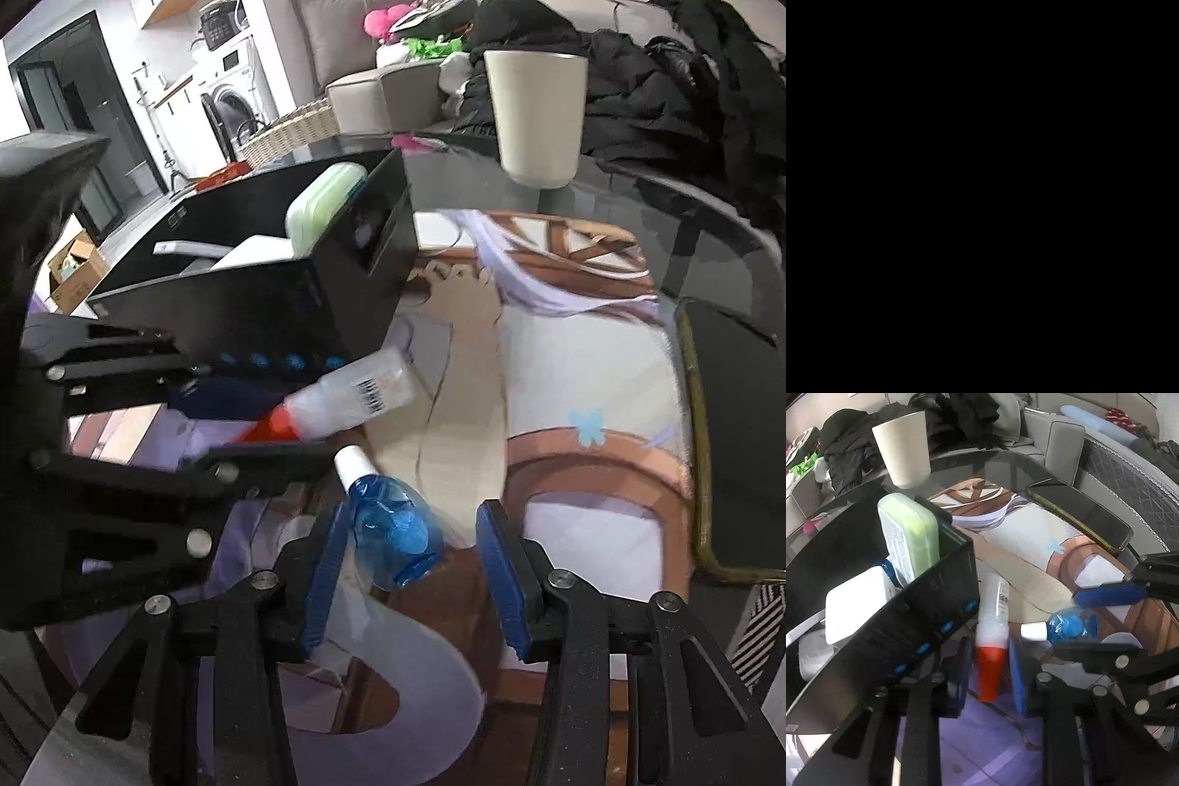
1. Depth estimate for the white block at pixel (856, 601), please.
10.1 cm
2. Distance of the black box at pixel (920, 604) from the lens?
8.2 cm
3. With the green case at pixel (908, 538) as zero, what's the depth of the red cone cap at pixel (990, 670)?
2.3 cm
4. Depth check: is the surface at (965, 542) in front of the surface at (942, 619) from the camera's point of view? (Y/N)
Y
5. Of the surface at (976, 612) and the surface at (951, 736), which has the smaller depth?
the surface at (951, 736)
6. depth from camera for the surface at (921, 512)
8.4 cm
